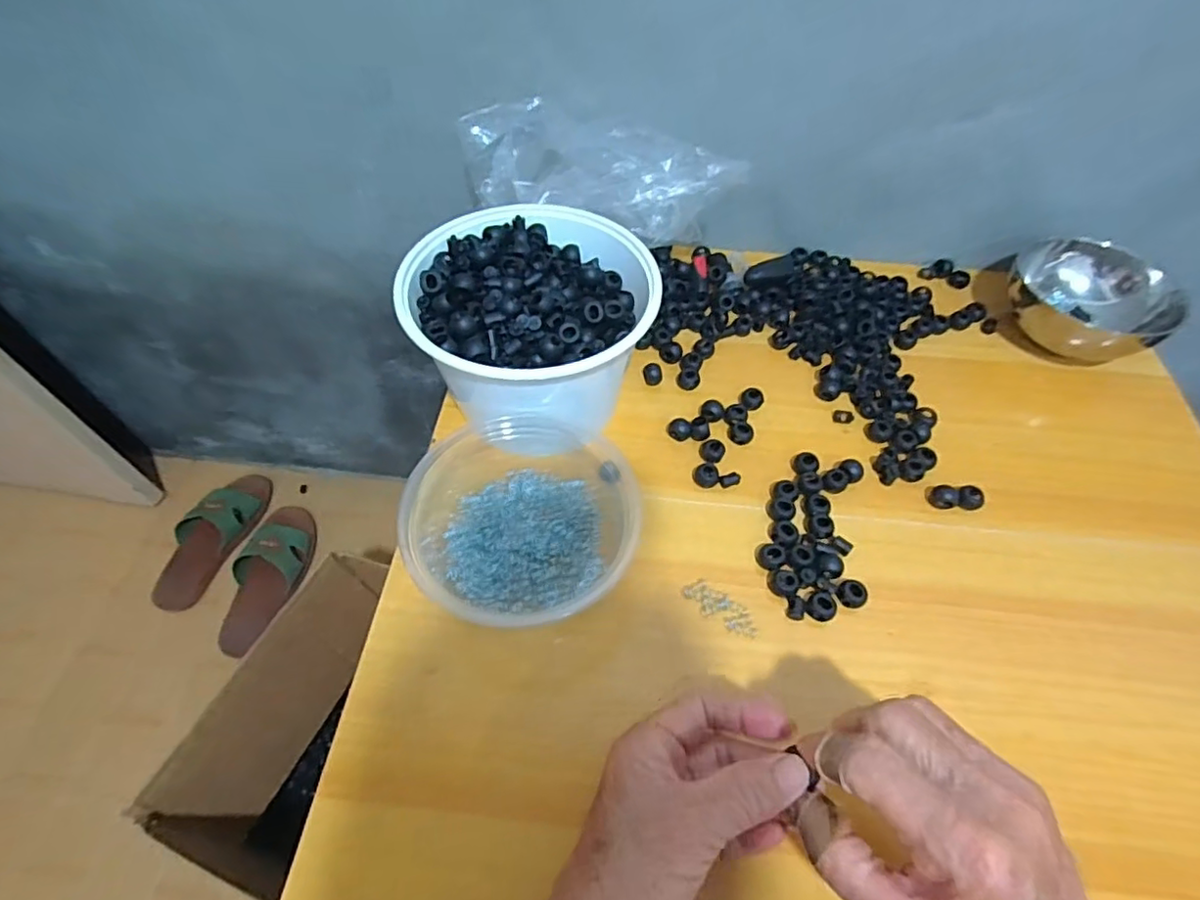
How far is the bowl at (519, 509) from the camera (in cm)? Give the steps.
Edges: (397, 520), (642, 520)
Physical span across the line of sight ~ 15.3 cm
Apparent span = 642 - 397 = 245 px
Focal length ~ 600 px
Depth = focal length * physical span / apparent span = 600 * 15.3 / 245 = 37.5 cm
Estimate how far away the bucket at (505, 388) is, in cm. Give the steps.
Edges: (392, 298), (661, 298)
Physical span across the line of sight ~ 19.4 cm
Apparent span = 661 - 392 = 269 px
Depth = focal length * physical span / apparent span = 600 * 19.4 / 269 = 43.3 cm
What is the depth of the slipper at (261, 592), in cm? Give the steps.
Edges: (314, 518), (218, 643)
Physical span across the line of sight ~ 23.1 cm
Apparent span = sqrt((314 - 218)**2 + (643 - 518)**2) = 158 px
Depth = focal length * physical span / apparent span = 600 * 23.1 / 158 = 87.7 cm
